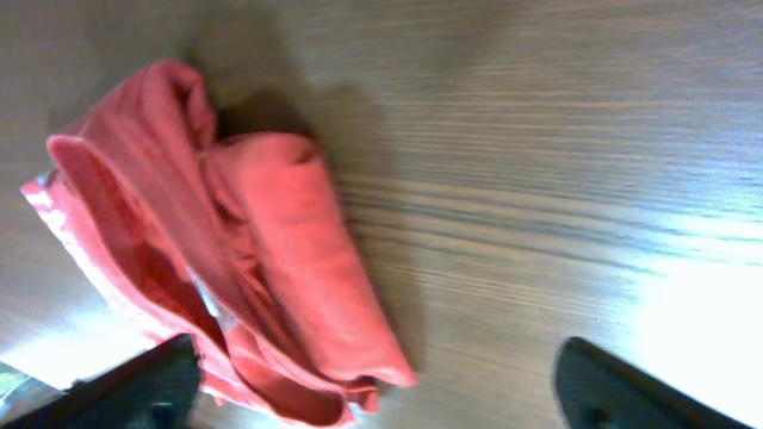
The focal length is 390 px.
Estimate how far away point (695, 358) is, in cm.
16.5
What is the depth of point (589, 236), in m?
0.162
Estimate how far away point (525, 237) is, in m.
0.173
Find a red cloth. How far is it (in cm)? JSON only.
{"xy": [192, 218], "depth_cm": 19.3}
